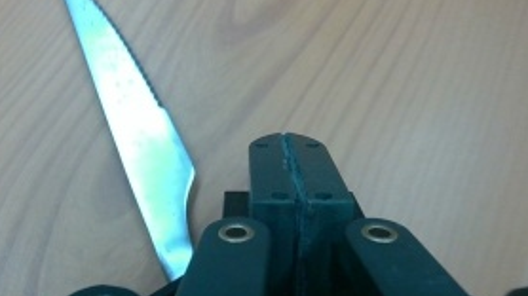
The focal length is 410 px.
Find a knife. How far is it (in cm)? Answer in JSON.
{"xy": [158, 164], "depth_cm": 13.9}
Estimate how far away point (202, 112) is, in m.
0.15
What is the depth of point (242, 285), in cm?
6.3
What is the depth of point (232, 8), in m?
0.16
